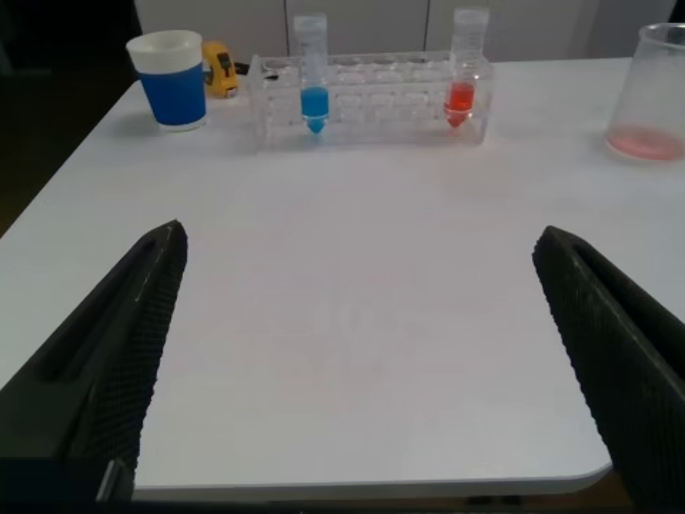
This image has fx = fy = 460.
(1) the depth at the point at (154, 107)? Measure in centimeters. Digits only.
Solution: 49.5
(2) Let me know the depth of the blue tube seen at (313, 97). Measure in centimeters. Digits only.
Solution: 44.6
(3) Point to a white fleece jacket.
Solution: not in frame
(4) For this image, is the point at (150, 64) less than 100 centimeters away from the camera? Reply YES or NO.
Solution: YES
